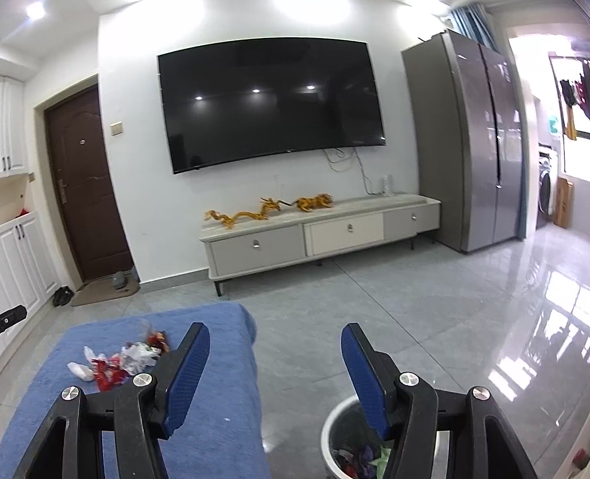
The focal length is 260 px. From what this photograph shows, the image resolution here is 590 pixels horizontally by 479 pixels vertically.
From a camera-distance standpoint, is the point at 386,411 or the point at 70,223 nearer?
the point at 386,411

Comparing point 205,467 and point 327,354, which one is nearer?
point 205,467

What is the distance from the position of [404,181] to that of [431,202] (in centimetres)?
31.8

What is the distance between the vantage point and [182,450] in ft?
0.866

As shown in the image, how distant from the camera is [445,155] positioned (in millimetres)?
1751

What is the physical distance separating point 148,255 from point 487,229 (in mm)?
2673

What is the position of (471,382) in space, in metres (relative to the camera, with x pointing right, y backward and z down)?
(0.708, -0.744, 0.534)

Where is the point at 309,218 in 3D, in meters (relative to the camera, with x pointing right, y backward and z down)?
(0.096, -1.678, -0.133)

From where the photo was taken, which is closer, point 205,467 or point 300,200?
point 205,467

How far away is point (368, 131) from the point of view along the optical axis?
1835mm

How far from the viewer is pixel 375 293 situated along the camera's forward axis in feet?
4.885

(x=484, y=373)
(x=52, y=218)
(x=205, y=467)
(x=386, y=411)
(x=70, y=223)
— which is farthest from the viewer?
(x=70, y=223)

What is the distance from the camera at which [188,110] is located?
1462 millimetres

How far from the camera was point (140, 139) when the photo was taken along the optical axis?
1487mm

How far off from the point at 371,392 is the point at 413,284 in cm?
162.3

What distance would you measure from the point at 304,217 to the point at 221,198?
584 mm

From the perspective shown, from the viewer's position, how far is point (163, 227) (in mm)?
1702

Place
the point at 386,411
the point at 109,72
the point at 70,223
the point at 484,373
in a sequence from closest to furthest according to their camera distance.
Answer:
the point at 386,411 < the point at 484,373 < the point at 109,72 < the point at 70,223

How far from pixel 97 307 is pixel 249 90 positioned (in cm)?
199.9

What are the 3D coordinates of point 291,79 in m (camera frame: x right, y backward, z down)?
(-0.004, -1.583, -1.116)

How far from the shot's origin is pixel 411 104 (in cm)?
193.6

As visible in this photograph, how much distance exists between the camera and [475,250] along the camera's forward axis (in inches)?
70.96

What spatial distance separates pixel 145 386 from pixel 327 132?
6.245 ft
